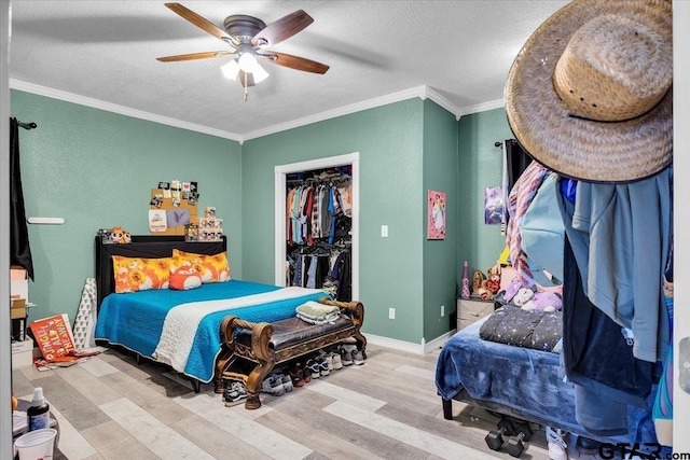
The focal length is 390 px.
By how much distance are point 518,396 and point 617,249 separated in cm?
160

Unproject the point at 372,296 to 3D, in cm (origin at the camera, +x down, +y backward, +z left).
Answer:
(71, -407, -29)

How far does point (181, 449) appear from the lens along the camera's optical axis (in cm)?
209

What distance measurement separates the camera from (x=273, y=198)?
496 centimetres

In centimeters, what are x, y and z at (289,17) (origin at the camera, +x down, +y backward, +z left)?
(-114, -208, 30)

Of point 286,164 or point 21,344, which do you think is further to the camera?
point 286,164

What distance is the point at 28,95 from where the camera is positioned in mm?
3549

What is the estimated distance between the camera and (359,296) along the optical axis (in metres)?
4.17

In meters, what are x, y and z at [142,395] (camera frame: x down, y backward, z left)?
(1.19, -2.77, 1.45)

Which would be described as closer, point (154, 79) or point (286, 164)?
point (154, 79)

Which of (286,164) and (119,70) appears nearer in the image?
(119,70)

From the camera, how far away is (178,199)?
465 cm

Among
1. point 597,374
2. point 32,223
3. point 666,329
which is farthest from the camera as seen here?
point 32,223

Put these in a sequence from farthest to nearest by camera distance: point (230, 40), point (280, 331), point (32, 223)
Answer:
point (32, 223) → point (280, 331) → point (230, 40)

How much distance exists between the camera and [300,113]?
4.42 metres

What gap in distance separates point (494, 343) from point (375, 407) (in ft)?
2.98

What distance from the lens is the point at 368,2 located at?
7.55ft

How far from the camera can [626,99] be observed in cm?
72

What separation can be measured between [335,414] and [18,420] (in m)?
1.68

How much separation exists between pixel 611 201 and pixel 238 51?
241 cm

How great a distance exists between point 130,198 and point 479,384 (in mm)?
3950

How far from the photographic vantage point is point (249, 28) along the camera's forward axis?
2.47 meters

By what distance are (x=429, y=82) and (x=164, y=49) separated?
2234 millimetres
